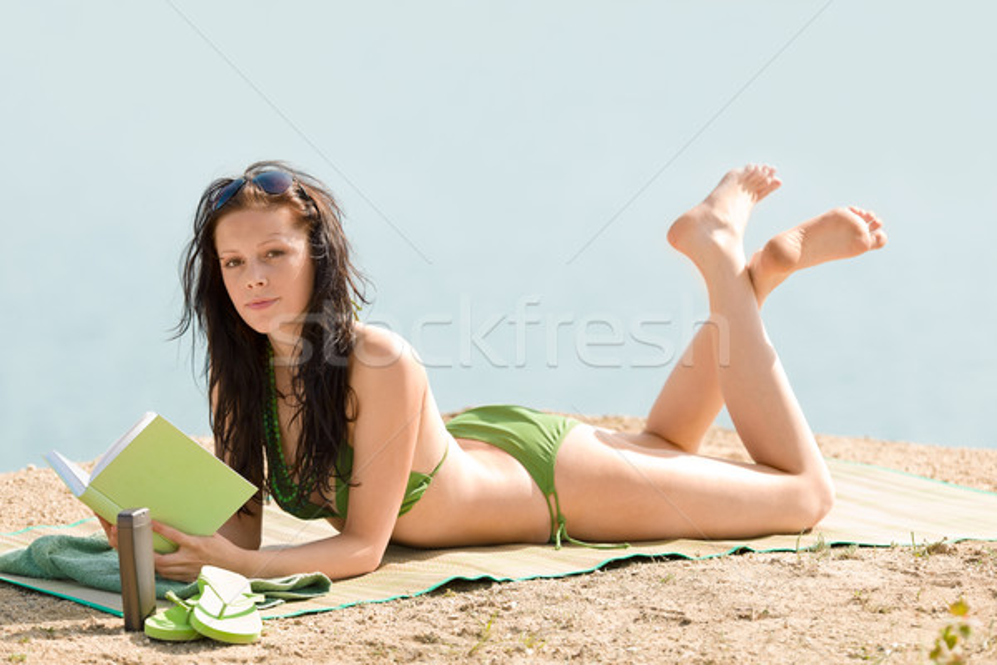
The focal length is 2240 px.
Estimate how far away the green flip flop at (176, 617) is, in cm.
576.2
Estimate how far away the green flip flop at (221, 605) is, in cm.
585.9
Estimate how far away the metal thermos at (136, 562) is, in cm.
570.7
